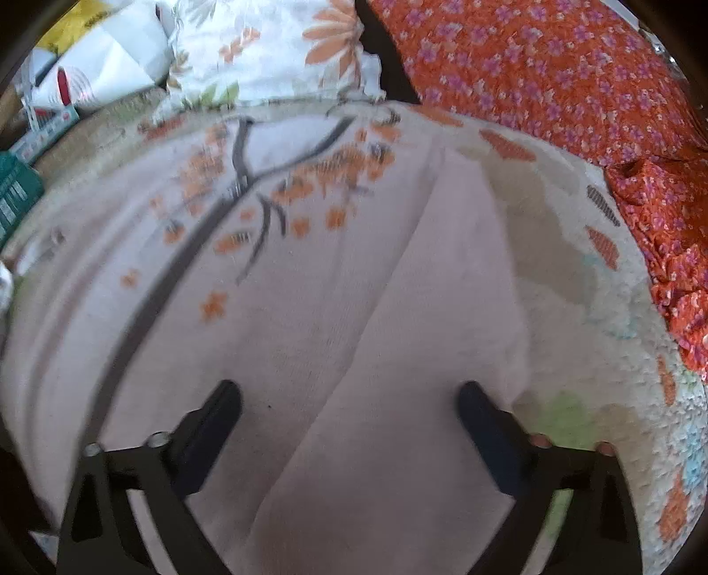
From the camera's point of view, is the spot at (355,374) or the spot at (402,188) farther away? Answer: spot at (402,188)
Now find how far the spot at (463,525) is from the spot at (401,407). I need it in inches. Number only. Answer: 2.8
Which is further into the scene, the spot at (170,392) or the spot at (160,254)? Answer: spot at (160,254)
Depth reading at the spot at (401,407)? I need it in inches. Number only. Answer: 4.7
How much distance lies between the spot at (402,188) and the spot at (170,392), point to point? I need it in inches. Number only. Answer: 8.6
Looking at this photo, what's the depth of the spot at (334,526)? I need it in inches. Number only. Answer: 3.5
